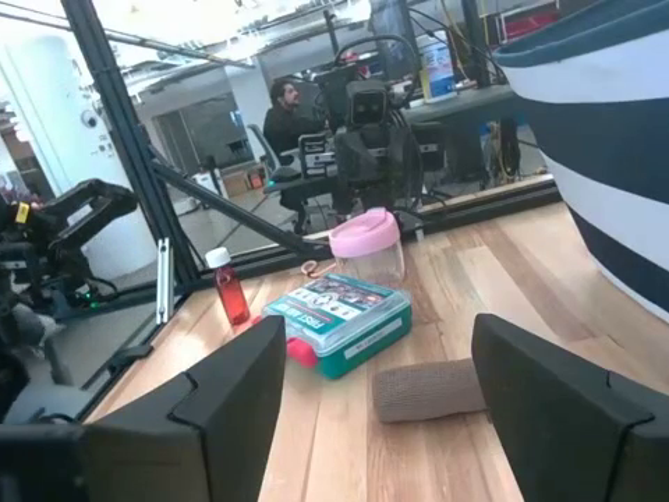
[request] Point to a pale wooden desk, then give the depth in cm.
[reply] (x=349, y=446), 35.3 cm
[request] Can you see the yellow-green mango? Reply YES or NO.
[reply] NO.
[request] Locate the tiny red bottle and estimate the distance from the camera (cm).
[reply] (x=227, y=292), 63.0 cm
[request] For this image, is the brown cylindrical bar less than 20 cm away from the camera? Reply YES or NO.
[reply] NO.
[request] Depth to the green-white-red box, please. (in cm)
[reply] Roughly 44.5 cm.
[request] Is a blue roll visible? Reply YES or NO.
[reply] NO.
